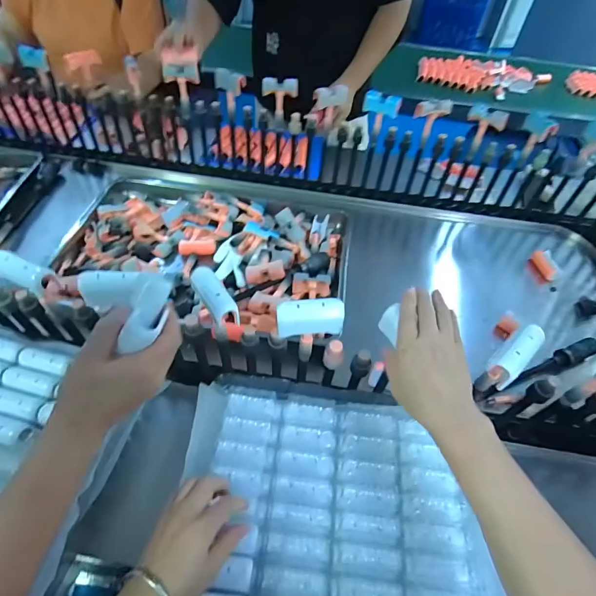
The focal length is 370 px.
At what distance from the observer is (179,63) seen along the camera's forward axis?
0.795 meters

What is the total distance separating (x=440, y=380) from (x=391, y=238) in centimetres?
74.0

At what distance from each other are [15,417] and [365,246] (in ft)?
2.827

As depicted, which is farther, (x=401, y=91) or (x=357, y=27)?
(x=401, y=91)

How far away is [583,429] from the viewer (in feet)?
1.863

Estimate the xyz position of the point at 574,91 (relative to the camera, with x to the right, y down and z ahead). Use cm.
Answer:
(120.6, -90.1, 162.7)

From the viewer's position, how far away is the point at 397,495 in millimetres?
458

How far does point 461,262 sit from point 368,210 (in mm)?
341

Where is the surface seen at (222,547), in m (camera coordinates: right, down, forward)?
(-0.076, 0.249, 0.372)

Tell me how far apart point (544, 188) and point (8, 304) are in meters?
1.114

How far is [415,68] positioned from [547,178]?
1.090 meters

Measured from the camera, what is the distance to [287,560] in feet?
1.329

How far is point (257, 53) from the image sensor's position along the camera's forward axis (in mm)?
1117

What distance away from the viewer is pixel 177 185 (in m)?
1.046

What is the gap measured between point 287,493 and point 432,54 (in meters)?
2.012

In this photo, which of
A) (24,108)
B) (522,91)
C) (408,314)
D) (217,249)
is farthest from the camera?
(522,91)

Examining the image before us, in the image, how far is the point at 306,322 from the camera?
0.419 metres

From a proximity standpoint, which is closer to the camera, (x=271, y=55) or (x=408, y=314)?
(x=408, y=314)

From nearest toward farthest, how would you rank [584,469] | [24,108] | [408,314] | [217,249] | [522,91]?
[408,314]
[584,469]
[217,249]
[24,108]
[522,91]

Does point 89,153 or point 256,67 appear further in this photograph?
point 256,67

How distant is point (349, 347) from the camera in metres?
1.102

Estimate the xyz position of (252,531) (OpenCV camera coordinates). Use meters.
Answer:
(-0.050, 0.254, 0.406)

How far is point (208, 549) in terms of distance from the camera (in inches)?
14.04
